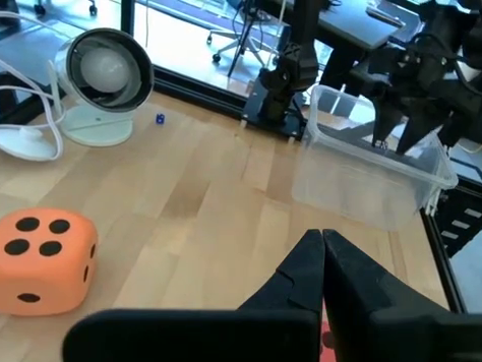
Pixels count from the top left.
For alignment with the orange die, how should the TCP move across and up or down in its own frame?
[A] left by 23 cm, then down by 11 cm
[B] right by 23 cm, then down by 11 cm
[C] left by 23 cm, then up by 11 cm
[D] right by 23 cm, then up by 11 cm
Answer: [A]
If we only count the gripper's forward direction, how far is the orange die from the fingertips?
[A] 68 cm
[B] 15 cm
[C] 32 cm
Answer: [B]
